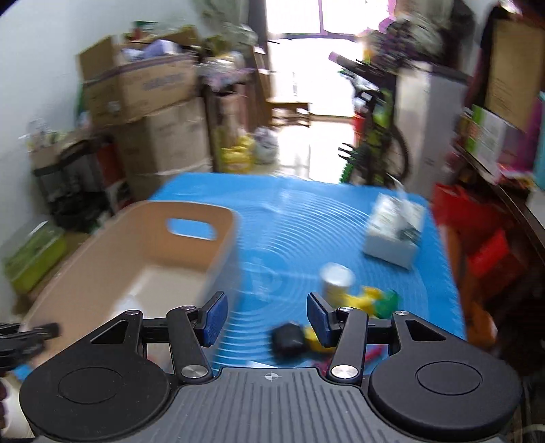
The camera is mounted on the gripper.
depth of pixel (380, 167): 85.6 cm
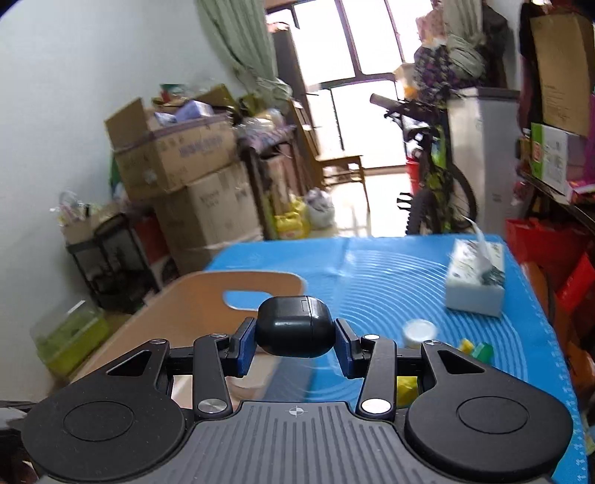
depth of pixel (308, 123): 193.6 cm
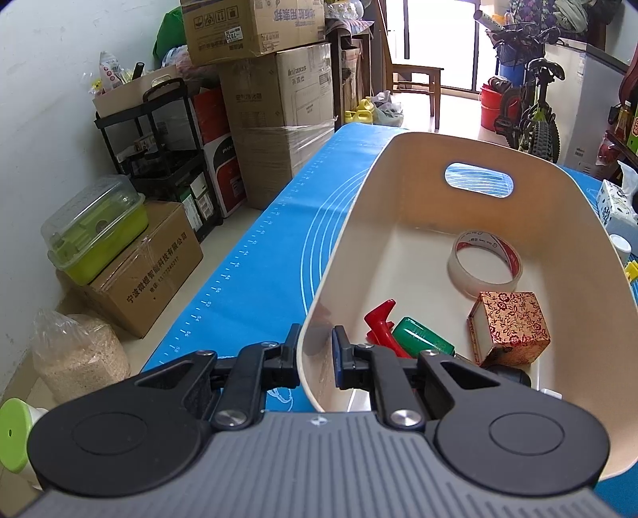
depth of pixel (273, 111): 83.6 cm
